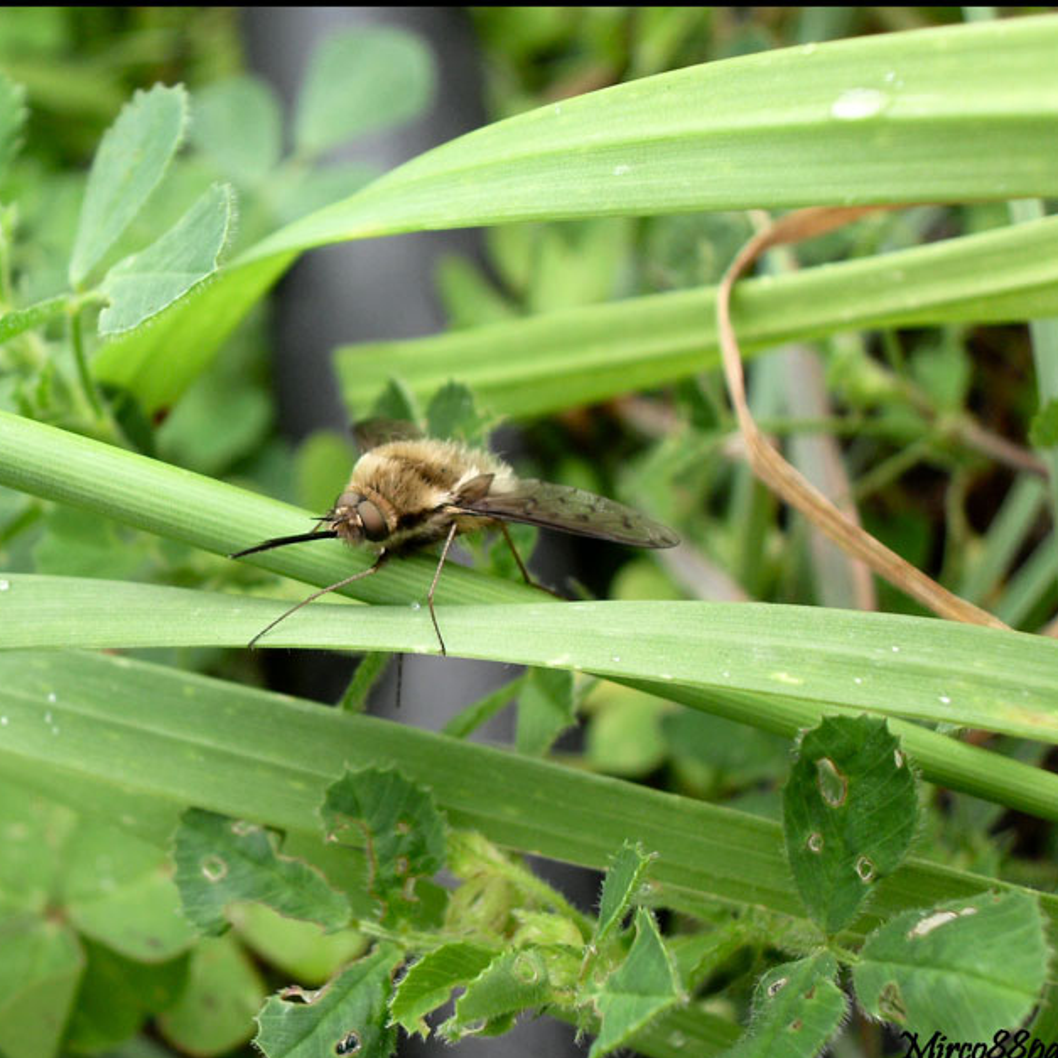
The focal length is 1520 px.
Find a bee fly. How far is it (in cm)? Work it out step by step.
Location: (451, 505)
Opposite edges: (232, 555), (677, 535)
Size in pixels = sqrt((677 - 232)**2 + (555 - 535)**2) = 445 px
Physical size ~ 2.1 cm
Depth = focal length * physical size / size in pixels = 1520 * 2.1 / 445 = 7.2 cm
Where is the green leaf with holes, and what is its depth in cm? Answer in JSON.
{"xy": [847, 815], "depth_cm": 6.0}
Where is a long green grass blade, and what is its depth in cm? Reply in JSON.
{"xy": [517, 636], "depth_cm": 6.1}
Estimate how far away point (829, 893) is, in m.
0.060
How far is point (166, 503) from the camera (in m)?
0.063
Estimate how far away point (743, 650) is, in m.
0.059
